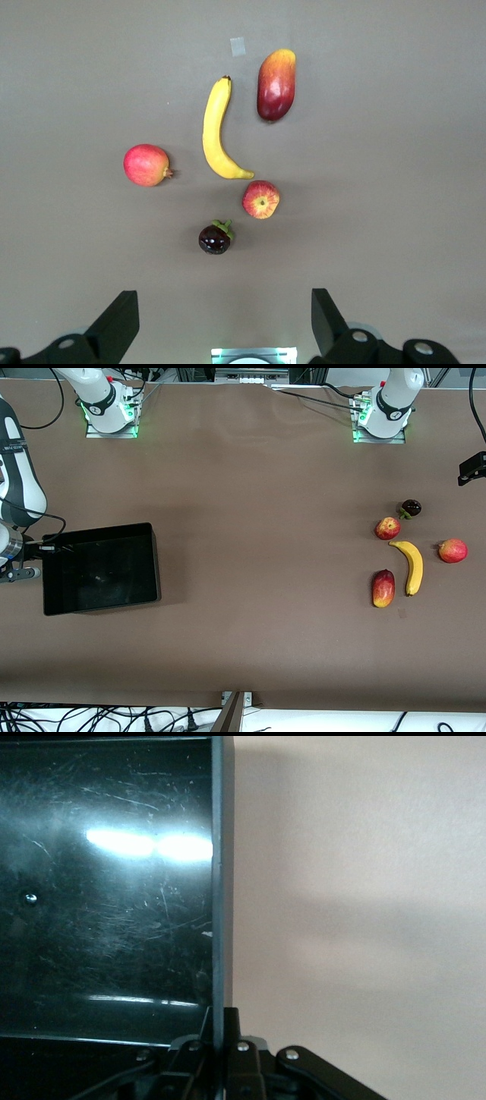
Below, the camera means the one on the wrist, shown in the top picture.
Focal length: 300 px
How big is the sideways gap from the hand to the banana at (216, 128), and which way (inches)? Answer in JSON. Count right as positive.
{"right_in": -1.6}

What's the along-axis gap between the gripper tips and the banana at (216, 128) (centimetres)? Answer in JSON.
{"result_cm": 37.0}

